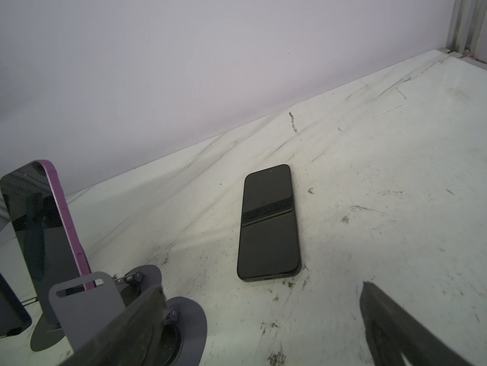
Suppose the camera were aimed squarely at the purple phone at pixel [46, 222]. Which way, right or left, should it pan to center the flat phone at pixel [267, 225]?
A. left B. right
B.
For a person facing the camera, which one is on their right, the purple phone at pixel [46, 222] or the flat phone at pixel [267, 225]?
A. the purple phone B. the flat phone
A.
